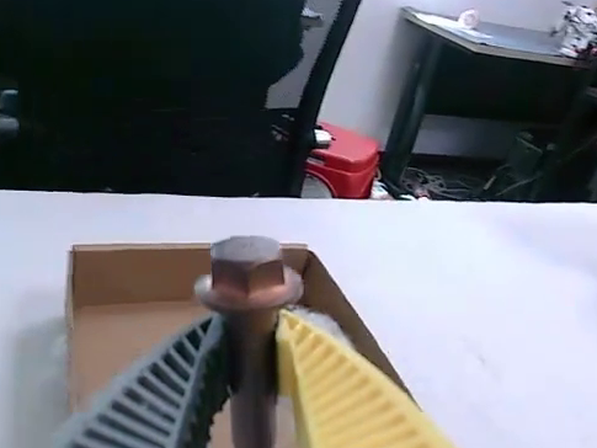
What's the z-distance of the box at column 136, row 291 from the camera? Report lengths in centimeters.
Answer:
The camera is 34.5 centimeters from the box at column 136, row 291.
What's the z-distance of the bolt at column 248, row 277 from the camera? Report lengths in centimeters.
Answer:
The camera is 11.3 centimeters from the bolt at column 248, row 277.
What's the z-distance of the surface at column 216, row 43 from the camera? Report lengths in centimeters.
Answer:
The camera is 69.4 centimeters from the surface at column 216, row 43.
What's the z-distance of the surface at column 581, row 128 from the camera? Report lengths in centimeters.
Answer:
The camera is 197.1 centimeters from the surface at column 581, row 128.
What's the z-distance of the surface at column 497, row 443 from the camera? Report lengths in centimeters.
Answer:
The camera is 31.7 centimeters from the surface at column 497, row 443.
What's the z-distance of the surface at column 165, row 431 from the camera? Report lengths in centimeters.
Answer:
The camera is 9.2 centimeters from the surface at column 165, row 431.
